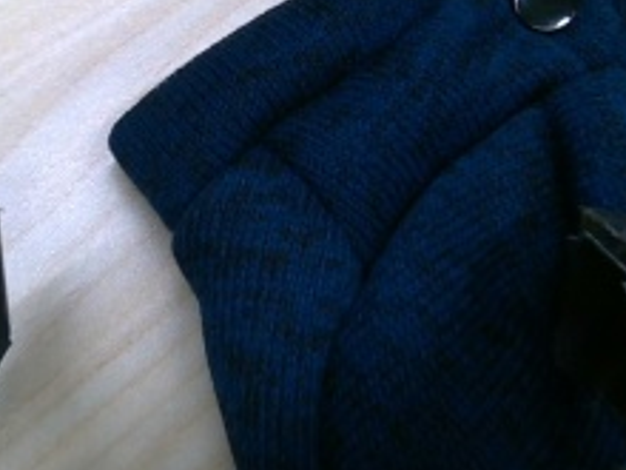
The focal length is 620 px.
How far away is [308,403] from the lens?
3.62 inches

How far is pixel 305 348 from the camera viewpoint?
0.295 feet

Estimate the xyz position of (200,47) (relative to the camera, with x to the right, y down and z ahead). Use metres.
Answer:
(-0.024, -0.040, 0.129)

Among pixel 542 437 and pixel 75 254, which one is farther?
pixel 75 254

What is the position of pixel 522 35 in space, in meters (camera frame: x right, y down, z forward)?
(0.035, -0.034, 0.109)

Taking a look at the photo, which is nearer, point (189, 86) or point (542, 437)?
point (542, 437)

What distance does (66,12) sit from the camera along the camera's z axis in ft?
0.406

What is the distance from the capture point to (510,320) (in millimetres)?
90

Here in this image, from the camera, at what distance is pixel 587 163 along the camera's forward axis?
0.097 m

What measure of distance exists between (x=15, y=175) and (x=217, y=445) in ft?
0.206

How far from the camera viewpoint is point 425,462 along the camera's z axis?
8.6 cm

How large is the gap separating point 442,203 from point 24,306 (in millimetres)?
74

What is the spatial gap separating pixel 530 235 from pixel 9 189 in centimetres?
9.1

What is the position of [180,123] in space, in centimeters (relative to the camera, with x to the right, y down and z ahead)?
(-2.3, -2.0, 10.6)

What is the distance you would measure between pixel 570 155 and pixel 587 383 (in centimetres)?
3.4

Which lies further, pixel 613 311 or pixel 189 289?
pixel 189 289

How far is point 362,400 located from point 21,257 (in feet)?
0.219

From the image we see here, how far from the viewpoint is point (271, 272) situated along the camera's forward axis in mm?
96

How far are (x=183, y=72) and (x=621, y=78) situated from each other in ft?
0.240

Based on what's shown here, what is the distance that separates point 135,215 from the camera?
0.116 meters

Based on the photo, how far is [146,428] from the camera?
0.106m
